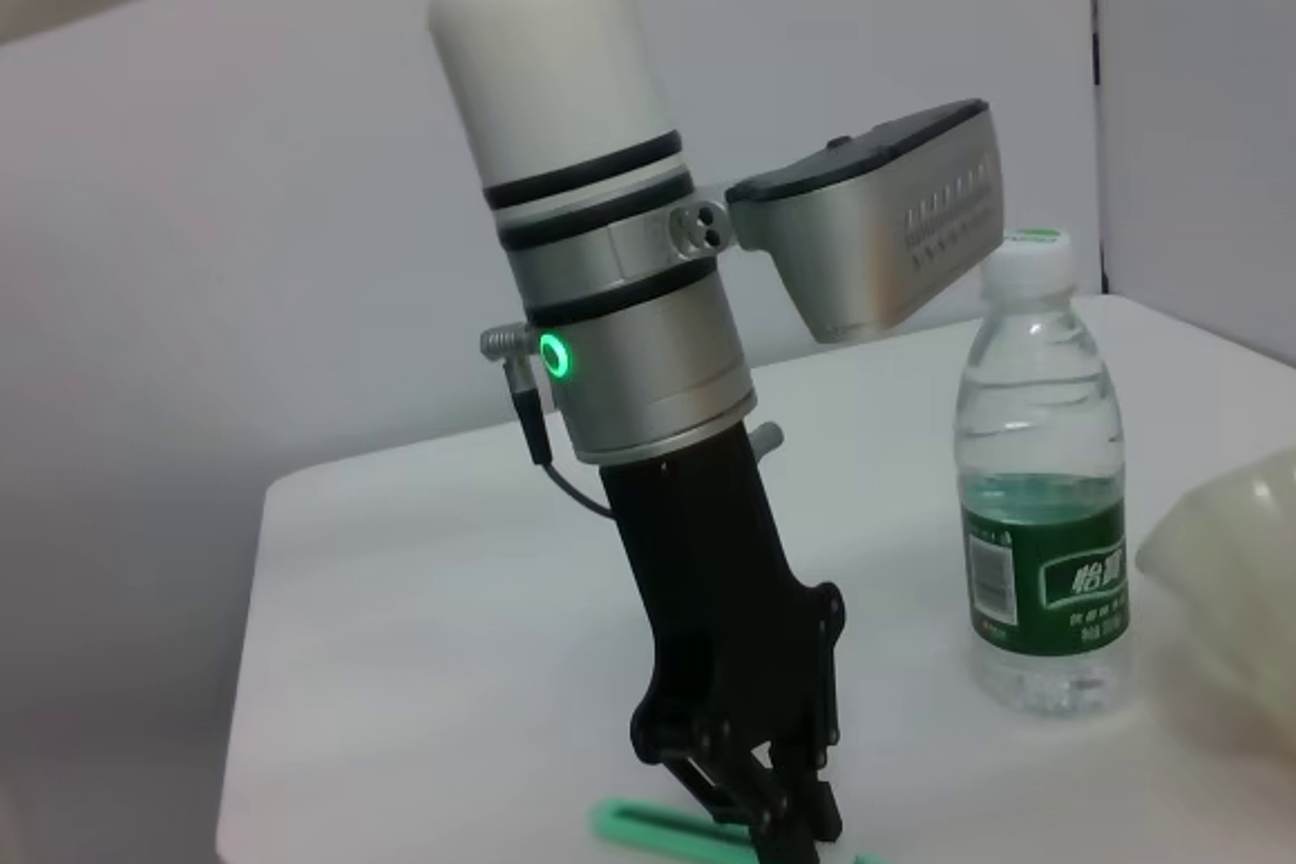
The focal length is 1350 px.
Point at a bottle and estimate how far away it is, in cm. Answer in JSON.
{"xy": [1044, 485], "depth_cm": 47.5}
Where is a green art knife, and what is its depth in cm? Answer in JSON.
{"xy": [749, 860], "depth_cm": 44.6}
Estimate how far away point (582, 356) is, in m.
0.376
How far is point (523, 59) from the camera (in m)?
0.355
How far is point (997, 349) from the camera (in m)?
0.478
